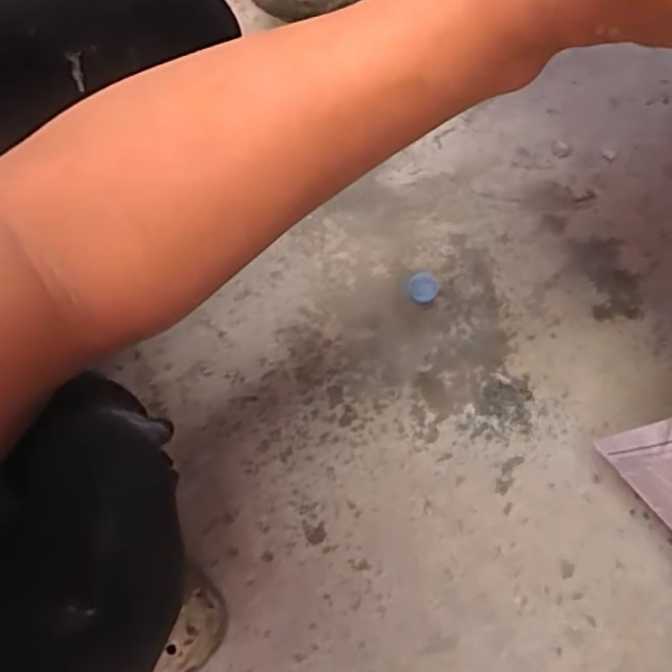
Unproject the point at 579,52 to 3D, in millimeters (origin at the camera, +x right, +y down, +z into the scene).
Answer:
(318, -371, 725)

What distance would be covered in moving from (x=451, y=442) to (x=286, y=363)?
19.3cm

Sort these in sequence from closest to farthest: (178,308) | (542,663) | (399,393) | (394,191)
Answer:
(178,308) < (542,663) < (399,393) < (394,191)

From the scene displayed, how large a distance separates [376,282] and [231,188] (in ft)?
1.517

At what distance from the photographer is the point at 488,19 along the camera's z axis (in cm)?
18.0

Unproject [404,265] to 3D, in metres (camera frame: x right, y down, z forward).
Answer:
(0.079, -0.081, 0.675)

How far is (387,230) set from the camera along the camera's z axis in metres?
0.696

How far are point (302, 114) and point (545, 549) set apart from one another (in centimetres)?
47.6

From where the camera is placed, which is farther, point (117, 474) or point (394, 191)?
point (394, 191)

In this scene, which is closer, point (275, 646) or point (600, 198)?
point (275, 646)

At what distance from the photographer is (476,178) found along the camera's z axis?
0.704 m

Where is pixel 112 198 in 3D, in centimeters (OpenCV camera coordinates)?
(-7.8, -5.0, 22.5)

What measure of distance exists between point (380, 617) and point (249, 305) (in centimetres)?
33.9

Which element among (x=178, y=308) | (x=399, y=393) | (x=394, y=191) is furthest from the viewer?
(x=394, y=191)

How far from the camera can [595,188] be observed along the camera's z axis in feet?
2.222

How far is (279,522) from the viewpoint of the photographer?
595mm

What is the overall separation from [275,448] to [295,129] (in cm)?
45.4

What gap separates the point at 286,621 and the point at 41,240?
441 mm

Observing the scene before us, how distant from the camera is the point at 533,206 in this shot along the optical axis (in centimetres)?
67.8

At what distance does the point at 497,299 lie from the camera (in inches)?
25.35

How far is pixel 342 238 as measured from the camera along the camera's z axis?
0.703 m

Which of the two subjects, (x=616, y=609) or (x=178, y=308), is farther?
(x=616, y=609)

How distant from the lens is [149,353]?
2.257 ft
